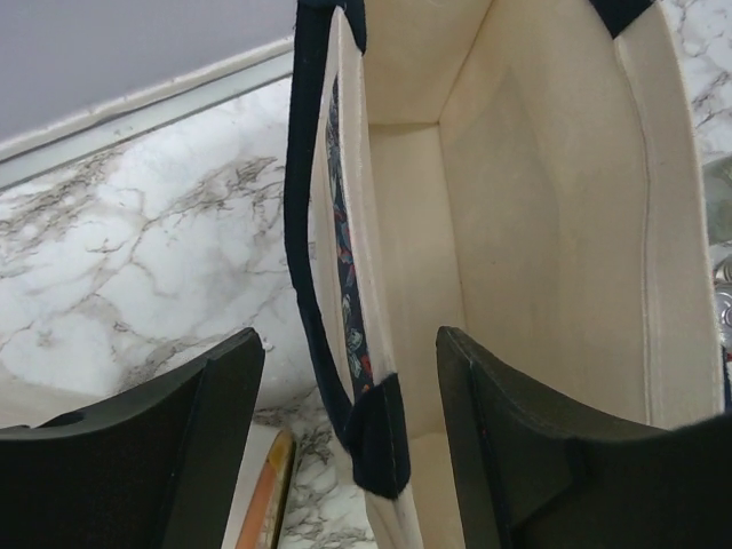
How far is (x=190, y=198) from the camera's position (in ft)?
1.341

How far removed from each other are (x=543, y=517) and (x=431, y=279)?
1.159 feet

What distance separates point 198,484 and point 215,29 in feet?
1.378

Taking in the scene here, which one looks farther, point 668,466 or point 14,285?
point 14,285

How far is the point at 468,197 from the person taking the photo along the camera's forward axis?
1.283ft

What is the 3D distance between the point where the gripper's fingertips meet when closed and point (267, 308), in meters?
0.266

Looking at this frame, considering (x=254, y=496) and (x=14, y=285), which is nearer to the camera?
(x=254, y=496)

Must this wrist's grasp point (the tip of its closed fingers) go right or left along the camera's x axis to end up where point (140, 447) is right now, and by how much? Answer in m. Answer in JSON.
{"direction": "left", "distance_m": 0.029}

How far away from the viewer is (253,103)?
43.0cm

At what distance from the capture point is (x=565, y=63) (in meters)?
0.242

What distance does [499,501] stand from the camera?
8.3 cm

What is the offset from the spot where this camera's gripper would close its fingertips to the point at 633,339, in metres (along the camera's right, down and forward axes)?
(0.127, 0.008, 0.054)

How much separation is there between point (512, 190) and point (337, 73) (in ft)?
0.630

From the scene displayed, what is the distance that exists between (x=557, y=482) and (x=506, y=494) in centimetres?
2.5

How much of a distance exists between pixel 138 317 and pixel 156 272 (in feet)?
0.135

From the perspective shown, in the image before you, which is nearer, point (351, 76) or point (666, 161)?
point (351, 76)

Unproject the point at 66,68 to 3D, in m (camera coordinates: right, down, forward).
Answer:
(-0.249, -0.175, 0.364)

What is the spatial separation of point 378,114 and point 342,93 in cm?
23.9

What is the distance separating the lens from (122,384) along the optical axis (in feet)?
1.239

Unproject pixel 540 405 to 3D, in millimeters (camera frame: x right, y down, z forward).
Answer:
(31, 23, 82)

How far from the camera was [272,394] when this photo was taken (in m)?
0.390

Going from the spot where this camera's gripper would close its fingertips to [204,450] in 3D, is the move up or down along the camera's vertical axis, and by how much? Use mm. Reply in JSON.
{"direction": "down", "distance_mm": 18}

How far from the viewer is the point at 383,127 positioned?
1.374 feet

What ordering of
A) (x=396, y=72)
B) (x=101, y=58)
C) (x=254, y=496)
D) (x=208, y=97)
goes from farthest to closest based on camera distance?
1. (x=208, y=97)
2. (x=101, y=58)
3. (x=396, y=72)
4. (x=254, y=496)

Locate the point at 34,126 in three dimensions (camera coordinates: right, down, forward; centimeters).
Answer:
(-30.3, -13.9, 40.1)

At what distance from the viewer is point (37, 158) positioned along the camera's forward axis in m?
0.402

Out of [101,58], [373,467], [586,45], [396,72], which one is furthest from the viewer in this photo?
[101,58]
